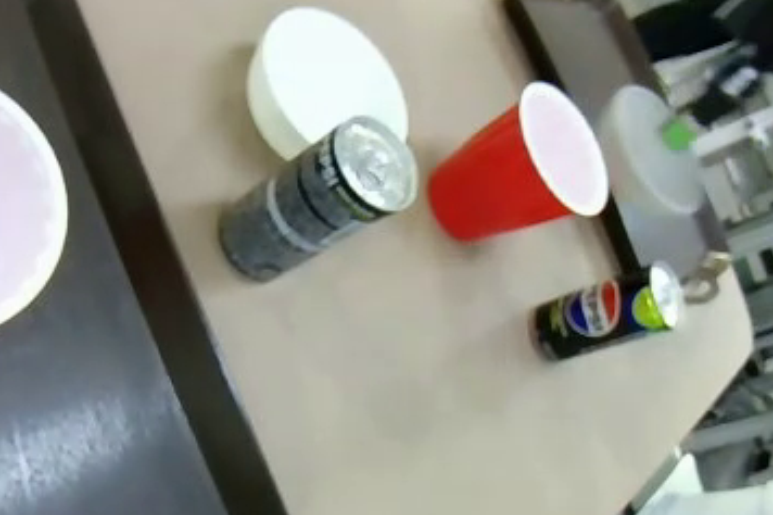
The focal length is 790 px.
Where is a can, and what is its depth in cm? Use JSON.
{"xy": [352, 179], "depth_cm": 36.1}
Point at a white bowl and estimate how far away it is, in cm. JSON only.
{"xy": [320, 74], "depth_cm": 46.1}
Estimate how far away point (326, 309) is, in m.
0.484
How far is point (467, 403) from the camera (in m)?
0.543
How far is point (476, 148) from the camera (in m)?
0.528
